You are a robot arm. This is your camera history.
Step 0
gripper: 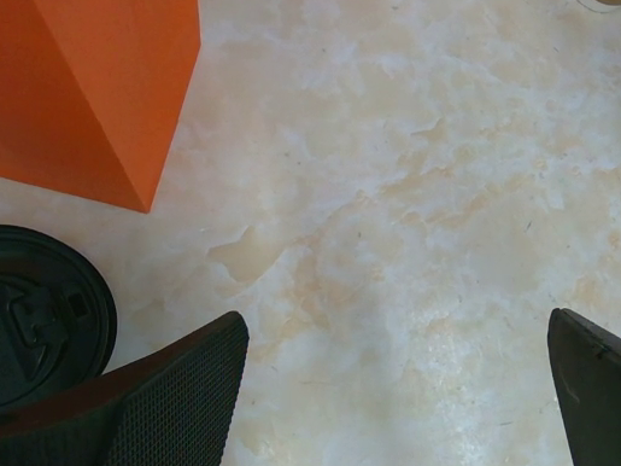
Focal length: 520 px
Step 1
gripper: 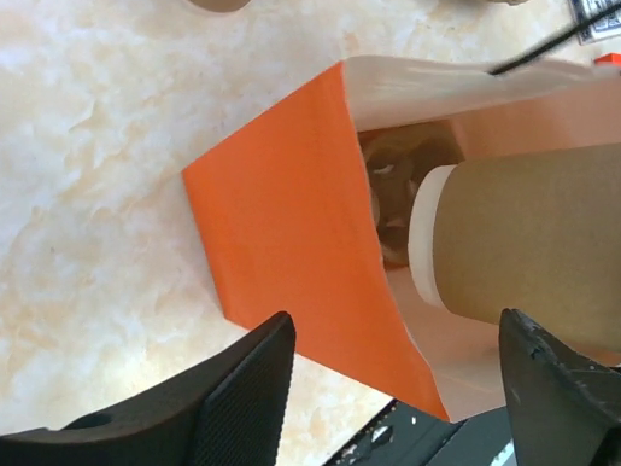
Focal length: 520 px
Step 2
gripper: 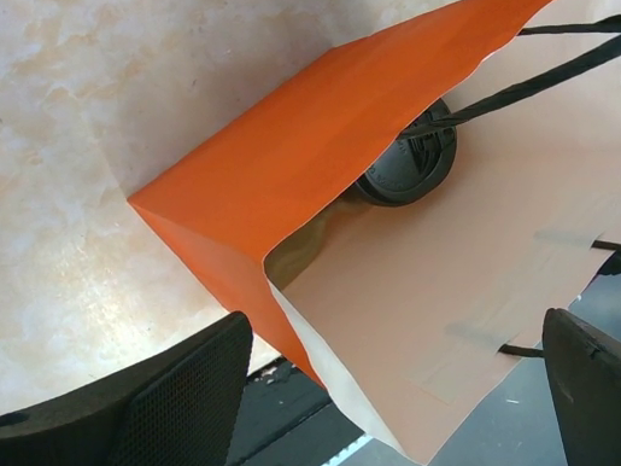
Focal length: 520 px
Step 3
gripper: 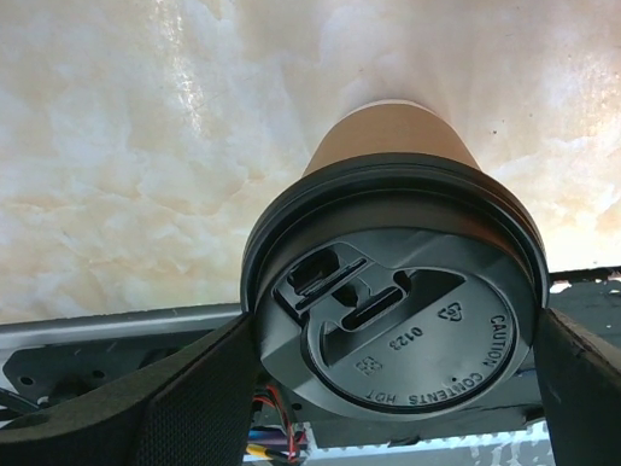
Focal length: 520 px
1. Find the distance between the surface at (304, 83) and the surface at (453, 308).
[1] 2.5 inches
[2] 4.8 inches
[2] 4.8 inches
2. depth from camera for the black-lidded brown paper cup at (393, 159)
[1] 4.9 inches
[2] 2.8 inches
[1] 4.9 inches
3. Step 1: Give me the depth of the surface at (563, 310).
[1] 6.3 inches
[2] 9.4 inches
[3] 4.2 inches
[1] 6.3 inches
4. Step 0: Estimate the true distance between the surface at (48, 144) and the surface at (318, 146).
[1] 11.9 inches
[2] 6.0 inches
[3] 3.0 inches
[2] 6.0 inches
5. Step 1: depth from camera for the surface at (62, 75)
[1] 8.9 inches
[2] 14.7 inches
[2] 14.7 inches
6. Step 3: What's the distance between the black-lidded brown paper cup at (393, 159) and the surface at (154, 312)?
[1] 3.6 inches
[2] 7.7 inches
[2] 7.7 inches
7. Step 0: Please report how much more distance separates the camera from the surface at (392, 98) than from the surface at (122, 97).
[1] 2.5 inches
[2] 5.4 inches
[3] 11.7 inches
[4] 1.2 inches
[2] 5.4 inches
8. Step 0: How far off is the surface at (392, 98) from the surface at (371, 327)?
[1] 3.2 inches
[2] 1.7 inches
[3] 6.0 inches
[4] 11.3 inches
[3] 6.0 inches
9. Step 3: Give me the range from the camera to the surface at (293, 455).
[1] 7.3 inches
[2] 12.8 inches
[2] 12.8 inches
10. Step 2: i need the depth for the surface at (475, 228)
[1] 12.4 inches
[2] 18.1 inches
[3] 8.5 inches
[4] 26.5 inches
[1] 12.4 inches
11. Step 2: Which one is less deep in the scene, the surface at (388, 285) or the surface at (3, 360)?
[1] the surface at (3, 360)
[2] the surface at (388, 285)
[2] the surface at (388, 285)
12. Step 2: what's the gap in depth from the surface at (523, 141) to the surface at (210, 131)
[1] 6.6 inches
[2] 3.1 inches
[2] 3.1 inches
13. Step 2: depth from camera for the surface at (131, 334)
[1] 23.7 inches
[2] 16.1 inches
[2] 16.1 inches
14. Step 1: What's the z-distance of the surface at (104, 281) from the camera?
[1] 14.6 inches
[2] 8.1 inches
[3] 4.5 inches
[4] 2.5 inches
[1] 14.6 inches
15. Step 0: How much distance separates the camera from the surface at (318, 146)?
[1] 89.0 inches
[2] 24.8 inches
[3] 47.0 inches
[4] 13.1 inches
[4] 13.1 inches
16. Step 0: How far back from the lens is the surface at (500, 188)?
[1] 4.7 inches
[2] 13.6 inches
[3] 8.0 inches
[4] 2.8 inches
[2] 13.6 inches
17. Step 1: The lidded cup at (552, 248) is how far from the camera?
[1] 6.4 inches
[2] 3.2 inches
[1] 6.4 inches
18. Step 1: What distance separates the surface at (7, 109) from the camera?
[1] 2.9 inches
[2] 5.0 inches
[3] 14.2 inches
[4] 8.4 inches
[3] 14.2 inches
